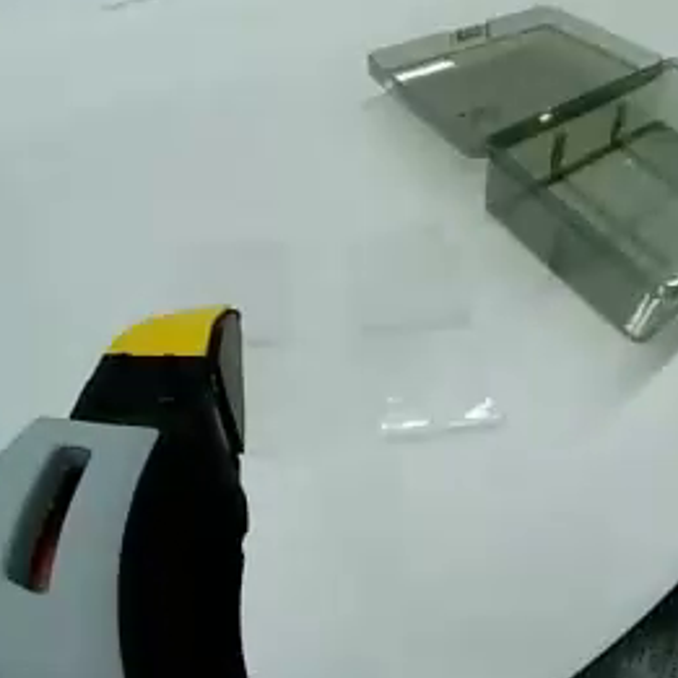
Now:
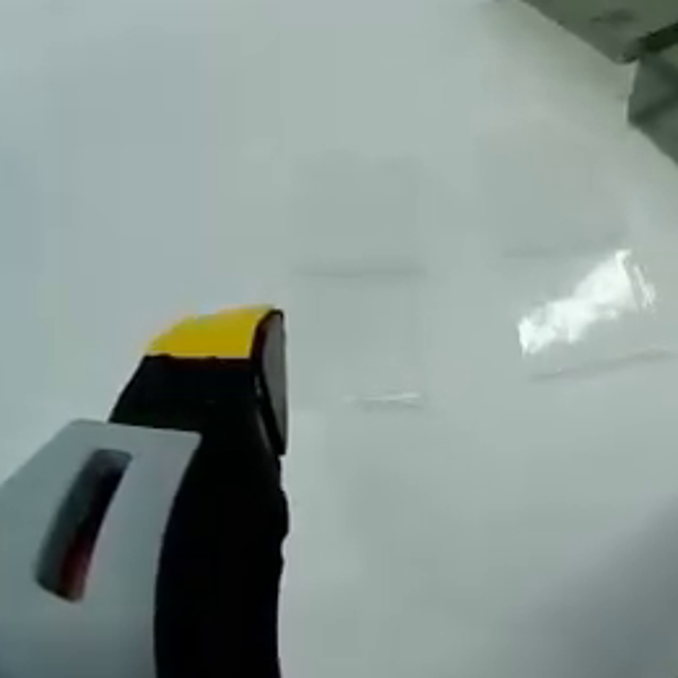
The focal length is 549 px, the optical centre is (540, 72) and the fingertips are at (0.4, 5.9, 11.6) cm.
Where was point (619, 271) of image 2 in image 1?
[464, 350]
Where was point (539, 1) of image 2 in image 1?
[408, 99]
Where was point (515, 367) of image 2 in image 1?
[366, 431]
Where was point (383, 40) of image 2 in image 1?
[272, 135]
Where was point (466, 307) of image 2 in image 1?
[326, 377]
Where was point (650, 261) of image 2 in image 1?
[493, 342]
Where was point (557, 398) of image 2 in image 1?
[401, 461]
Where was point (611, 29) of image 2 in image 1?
[472, 126]
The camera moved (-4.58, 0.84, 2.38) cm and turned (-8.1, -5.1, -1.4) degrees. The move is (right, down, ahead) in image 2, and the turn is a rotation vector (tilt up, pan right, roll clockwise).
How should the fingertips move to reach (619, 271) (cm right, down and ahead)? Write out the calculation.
Match in image 1: (464, 350)
Lens distortion: too large to triangulate
Estimated depth ≈ 20.2 cm
Right of the camera ≈ 3.1 cm
Down from the camera ≈ 7.7 cm
Offset = (right, down, depth) - fingertips = (3.1, 7.7, 20.2) - (0.4, 5.9, 11.6) = (2.7, 1.8, 8.6) cm
Between the fingers? no
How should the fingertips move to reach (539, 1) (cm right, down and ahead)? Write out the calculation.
Match in image 1: (408, 99)
Lens distortion: small
With the camera's turn undone = (408, 99) rotated by (8.1, 5.1, 1.4) degrees = (459, 19)
Parallax in x = 459 - 539 = -80 px
Pixels from centre = 459 - 540 = -81 px
Depth = (focal length · move right - pixels from centre · move ahead) / parallax = (549 · (-4.58) - (-81) · 2.38) / (-80) = (-2514.42 - (-192.78)) / (-80) = -2321.64 / (-80) = 29.0 cm
Right of the camera = (x - centre x) · depth / focal length = (539 - 540) · 29.0 / 549 = -0.1 cm
Down from the camera = (y - centre y) · depth / focal length = (1 - 72) · 29.0 / 549 = -3.8 cm
Offset = (right, down, depth) - fingertips = (-0.1, -3.8, 29.0) - (0.4, 5.9, 11.6) = (-0.5, -9.7, 17.4) cm
Between the fingers? no
